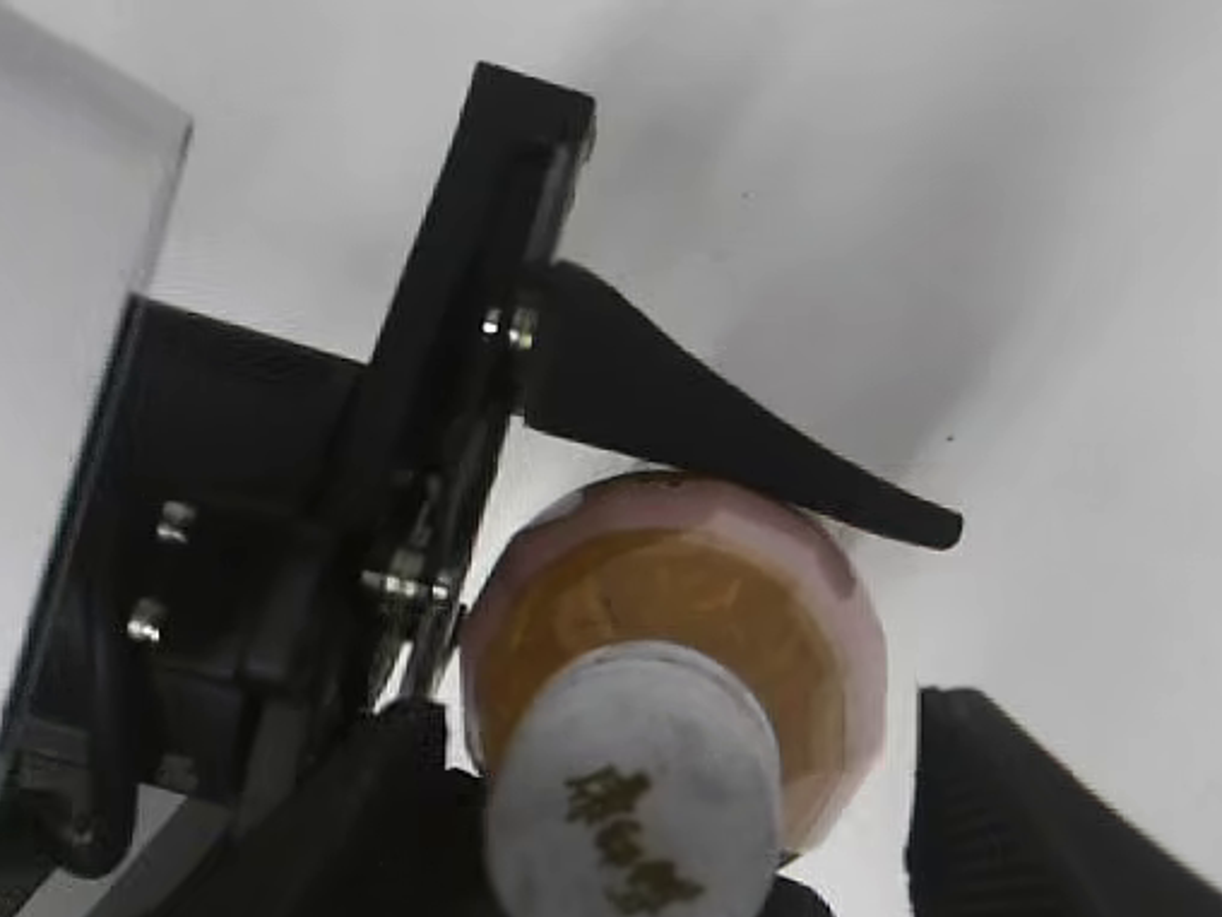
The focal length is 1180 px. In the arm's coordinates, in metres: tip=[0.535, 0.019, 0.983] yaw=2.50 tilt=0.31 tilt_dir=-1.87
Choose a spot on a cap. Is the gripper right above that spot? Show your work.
Cap: pixel (633, 819)
Going straight down, the gripper lands at: (682, 781)
Gap right in the image ≈ -0.003 m
Gap up in the image ≈ 0.001 m
Image right, in the arm's axes = (cos(yaw), sin(yaw)) = (cos(2.50), sin(2.50)) = (-0.801, 0.598)
Image up, in the arm's axes = (-sin(yaw), cos(yaw)) = (-0.598, -0.801)
Move = gap right · image right + gap up · image up = -0.003 · (-0.801, 0.598) + 0.001 · (-0.598, -0.801) = (0.002, -0.003) m
Goal = tip + move = (0.535, 0.019) + (0.002, -0.003) = (0.537, 0.016) m
Length of the move = √(0.002² + (-0.003)²) = 0.004 m
Lined up (within 0.02 m)? 0.004 < 0.02, so yes
